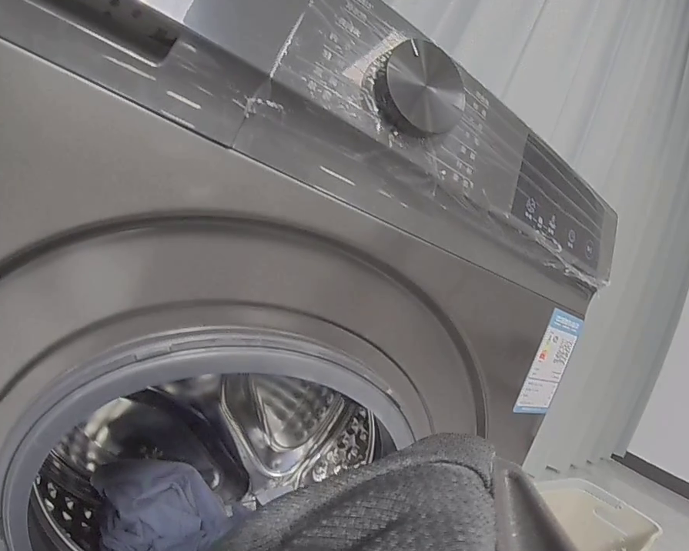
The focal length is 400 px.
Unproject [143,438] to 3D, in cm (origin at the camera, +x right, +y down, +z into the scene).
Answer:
(-29.6, 22.8, 55.4)

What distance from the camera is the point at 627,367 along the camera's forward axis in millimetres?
1615

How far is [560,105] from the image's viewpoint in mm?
996

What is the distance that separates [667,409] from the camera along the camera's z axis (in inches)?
68.90

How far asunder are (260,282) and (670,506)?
2360mm

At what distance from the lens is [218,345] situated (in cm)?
23.0

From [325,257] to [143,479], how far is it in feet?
1.39

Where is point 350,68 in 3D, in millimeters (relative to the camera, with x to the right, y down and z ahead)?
(-1, -113, 208)

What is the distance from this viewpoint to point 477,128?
10.04 inches

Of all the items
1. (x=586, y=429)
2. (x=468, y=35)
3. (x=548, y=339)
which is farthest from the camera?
(x=586, y=429)

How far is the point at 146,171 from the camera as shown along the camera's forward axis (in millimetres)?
190

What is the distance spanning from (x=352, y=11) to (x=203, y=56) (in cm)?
8.8

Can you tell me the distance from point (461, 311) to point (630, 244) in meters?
1.50

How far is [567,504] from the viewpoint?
793 millimetres

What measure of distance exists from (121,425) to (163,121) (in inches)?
20.34

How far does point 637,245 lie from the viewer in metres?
1.38

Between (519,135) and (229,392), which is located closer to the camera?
(519,135)

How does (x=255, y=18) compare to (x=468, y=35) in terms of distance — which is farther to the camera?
(x=468, y=35)

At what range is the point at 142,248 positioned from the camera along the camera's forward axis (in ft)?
0.68

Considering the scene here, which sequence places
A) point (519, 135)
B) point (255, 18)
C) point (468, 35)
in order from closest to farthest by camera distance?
point (255, 18) → point (519, 135) → point (468, 35)

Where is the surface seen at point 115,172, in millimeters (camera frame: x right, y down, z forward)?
(-111, -46, 185)

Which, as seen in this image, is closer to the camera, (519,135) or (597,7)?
(519,135)

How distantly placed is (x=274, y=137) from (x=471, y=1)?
901 mm
